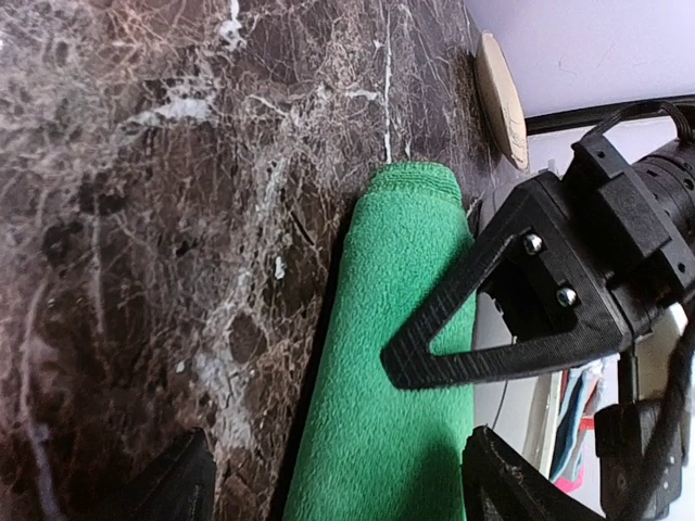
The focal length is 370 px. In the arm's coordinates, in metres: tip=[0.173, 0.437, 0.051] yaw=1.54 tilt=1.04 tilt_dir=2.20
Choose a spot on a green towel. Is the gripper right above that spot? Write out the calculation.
Green towel: at (382, 445)
Spot straight below the gripper: (247, 421)
Offset right in the image ≈ 0.019 m
Offset up in the image ≈ -0.004 m
Image right, in the arm's axes = (cos(yaw), sin(yaw)) = (cos(1.54), sin(1.54)) = (0.031, 1.000)
Image up, in the arm's axes = (-sin(yaw), cos(yaw)) = (-1.000, 0.031)
Move = offset right × image right + offset up × image up = 0.019 × (0.031, 1.000) + (-0.004) × (-1.000, 0.031) = (0.005, 0.019) m
Goal = tip + move = (0.173, 0.437) + (0.005, 0.019) = (0.178, 0.456) m
Length of the move = √(0.005² + 0.019²) = 0.01965 m
Lined up (within 0.02 m)? 0.01965 < 0.02, so yes
